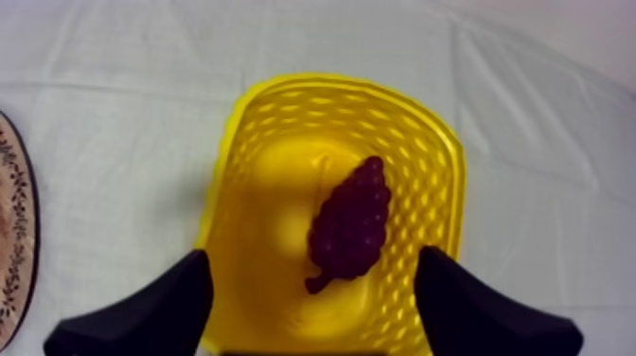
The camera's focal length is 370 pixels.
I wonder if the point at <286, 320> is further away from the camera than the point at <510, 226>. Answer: No
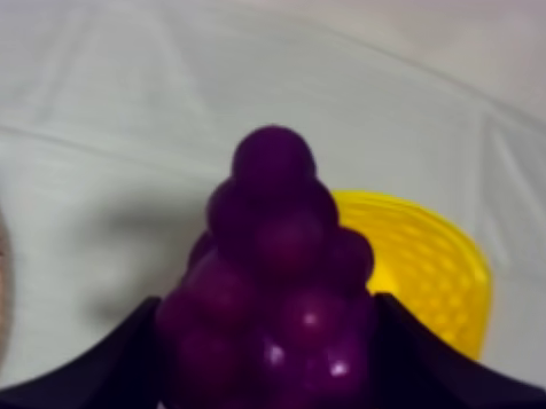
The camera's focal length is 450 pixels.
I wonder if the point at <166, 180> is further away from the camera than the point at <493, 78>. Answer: No
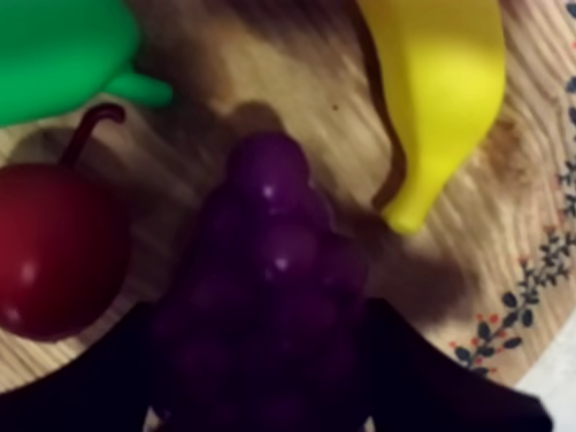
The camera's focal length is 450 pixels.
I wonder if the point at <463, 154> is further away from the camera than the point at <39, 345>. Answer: No
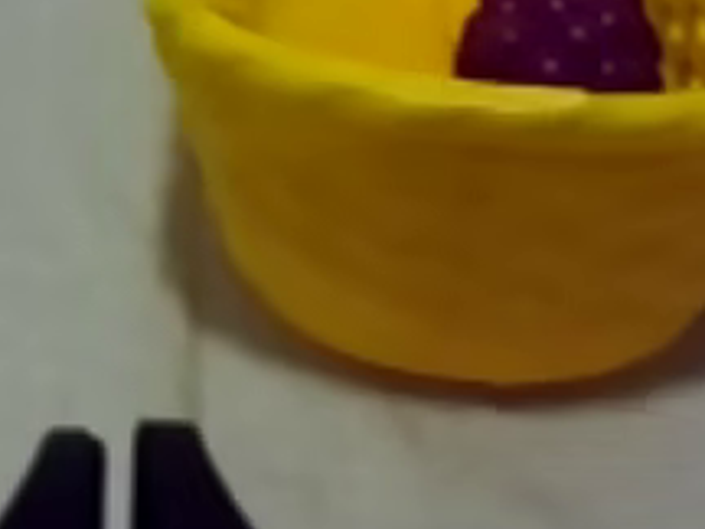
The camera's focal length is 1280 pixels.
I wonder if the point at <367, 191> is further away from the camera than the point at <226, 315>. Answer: No
